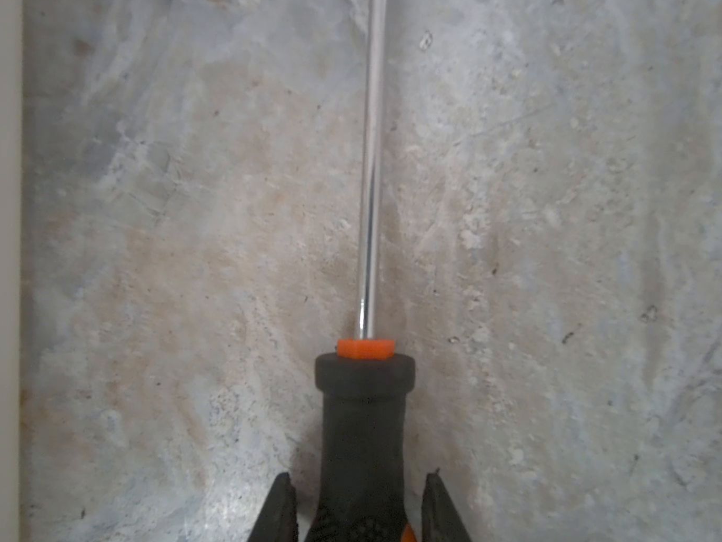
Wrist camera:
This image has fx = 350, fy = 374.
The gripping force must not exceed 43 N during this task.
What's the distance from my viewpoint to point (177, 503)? 10.1cm.
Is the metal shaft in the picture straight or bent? The metal shaft is straight.
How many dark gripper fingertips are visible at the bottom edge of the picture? Two
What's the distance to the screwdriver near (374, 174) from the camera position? 9.5cm.
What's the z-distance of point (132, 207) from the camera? 10.3cm.
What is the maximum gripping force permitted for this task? 43 N
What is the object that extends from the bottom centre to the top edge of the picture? A screwdriver
